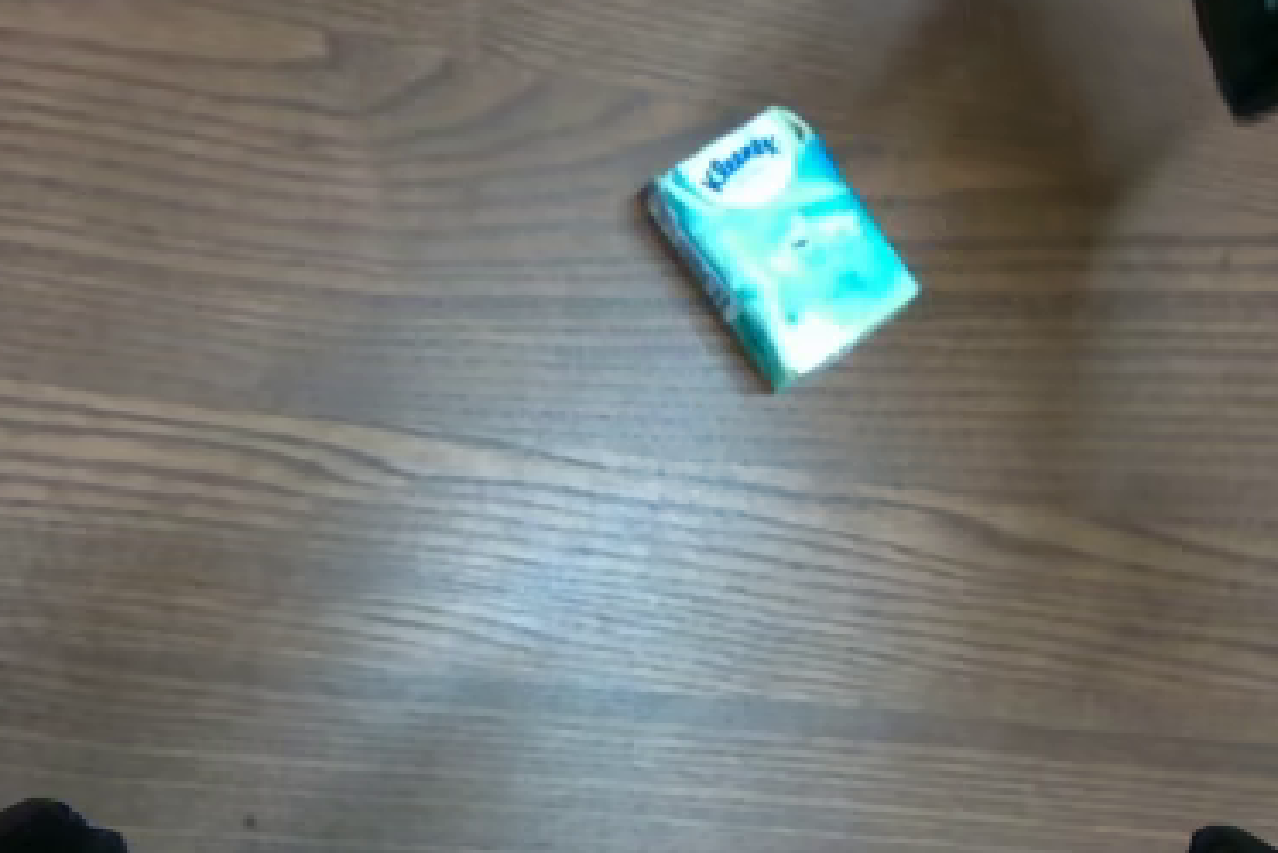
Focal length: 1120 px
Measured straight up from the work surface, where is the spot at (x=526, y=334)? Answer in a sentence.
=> Measured up from the work surface, the spot at (x=526, y=334) is at 0.0 cm.
